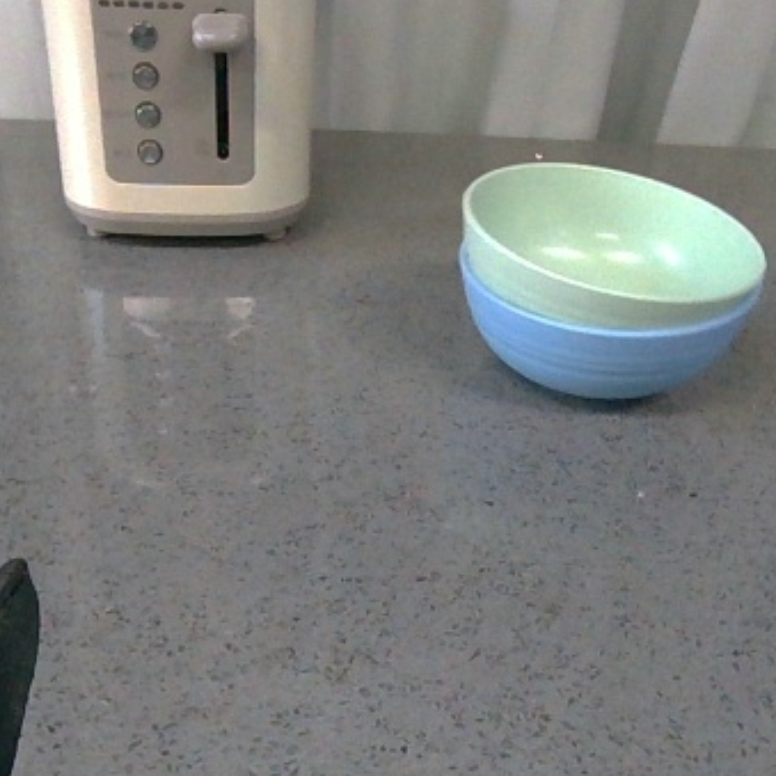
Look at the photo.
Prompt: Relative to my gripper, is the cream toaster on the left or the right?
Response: Easy: left.

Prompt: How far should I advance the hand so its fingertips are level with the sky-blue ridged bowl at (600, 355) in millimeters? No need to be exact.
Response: About 269 millimetres, forward only.

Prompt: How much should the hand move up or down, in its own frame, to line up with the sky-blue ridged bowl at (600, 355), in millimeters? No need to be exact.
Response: The gripper should go 108 millimetres down.

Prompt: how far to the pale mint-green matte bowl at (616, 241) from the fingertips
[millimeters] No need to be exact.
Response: Estimated at 426 millimetres.

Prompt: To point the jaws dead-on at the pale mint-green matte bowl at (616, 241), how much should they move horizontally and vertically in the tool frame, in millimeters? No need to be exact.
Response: You'd move 148 millimetres right and 100 millimetres down.

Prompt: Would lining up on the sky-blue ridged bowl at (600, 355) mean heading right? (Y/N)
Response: Y

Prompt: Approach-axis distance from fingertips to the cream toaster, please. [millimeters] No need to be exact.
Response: Roughly 438 millimetres ahead of the tips.

